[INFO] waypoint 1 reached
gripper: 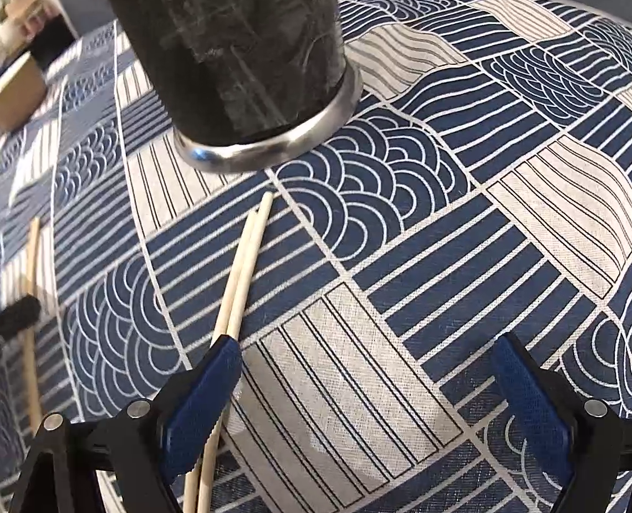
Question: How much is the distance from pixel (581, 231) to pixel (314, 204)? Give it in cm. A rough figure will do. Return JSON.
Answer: {"value_cm": 12}

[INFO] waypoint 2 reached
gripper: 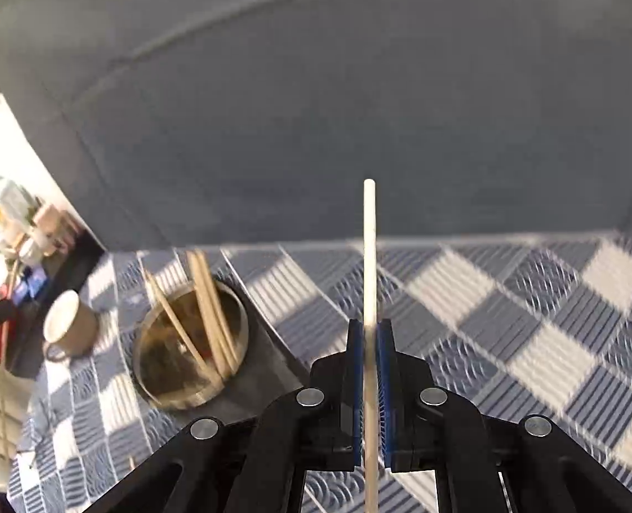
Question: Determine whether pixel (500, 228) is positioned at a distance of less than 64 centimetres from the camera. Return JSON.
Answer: {"value": true}

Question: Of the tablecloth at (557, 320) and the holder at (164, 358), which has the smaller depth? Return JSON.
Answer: {"value": "holder"}

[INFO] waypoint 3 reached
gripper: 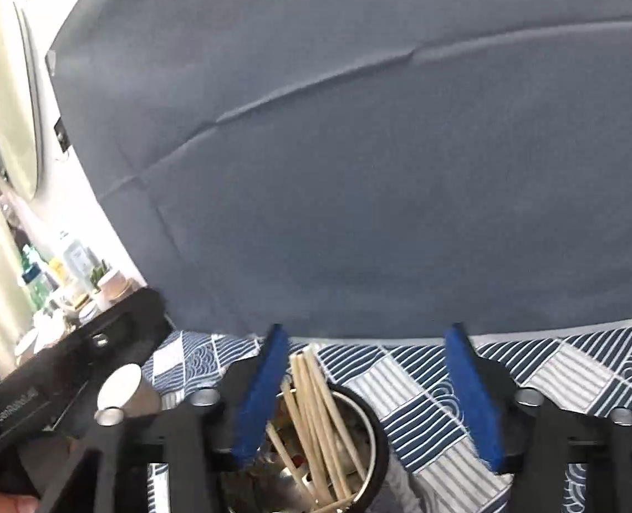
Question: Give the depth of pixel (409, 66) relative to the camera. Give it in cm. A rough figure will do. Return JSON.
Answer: {"value_cm": 22}

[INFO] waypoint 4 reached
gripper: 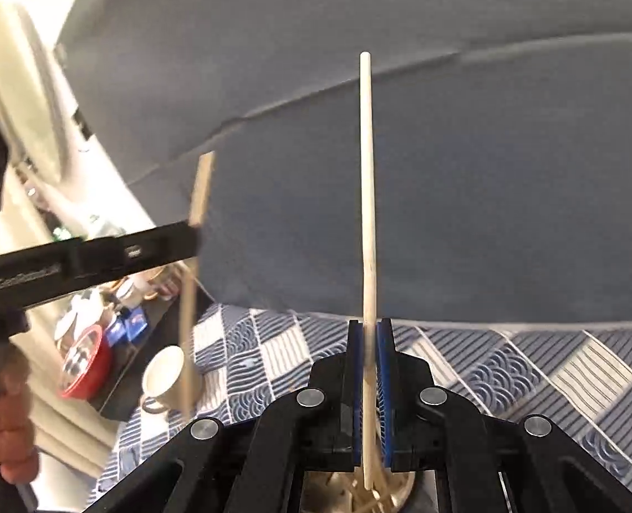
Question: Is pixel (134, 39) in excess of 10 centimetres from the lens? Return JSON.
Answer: {"value": true}

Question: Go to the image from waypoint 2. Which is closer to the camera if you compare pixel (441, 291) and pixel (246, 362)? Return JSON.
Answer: {"value": "pixel (246, 362)"}

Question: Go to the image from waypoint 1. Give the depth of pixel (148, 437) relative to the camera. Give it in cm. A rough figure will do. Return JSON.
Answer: {"value_cm": 7}

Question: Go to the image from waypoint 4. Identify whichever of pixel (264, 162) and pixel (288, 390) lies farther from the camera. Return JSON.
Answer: {"value": "pixel (288, 390)"}

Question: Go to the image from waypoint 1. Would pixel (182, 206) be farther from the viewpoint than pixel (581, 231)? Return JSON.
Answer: {"value": true}

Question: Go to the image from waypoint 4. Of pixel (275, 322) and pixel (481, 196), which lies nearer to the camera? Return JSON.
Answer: {"value": "pixel (481, 196)"}

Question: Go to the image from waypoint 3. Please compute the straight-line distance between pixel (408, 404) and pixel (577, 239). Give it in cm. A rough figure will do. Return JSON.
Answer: {"value_cm": 24}

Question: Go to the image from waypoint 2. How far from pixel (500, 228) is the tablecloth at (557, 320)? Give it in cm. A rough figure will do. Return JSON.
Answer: {"value_cm": 13}

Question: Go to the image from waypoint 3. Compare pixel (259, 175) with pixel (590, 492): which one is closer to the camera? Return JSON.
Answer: {"value": "pixel (590, 492)"}

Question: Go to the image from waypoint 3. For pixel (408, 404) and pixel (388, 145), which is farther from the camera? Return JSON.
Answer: {"value": "pixel (408, 404)"}

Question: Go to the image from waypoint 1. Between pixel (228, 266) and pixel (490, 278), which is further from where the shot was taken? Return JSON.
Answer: {"value": "pixel (228, 266)"}

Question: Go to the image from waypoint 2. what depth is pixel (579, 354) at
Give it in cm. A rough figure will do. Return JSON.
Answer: {"value_cm": 26}

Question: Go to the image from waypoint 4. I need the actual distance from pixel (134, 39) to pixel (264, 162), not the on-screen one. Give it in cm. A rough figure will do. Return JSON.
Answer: {"value_cm": 23}

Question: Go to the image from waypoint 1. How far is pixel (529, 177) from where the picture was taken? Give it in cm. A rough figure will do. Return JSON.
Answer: {"value_cm": 13}

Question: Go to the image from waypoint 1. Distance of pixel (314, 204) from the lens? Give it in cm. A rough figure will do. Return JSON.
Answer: {"value_cm": 15}

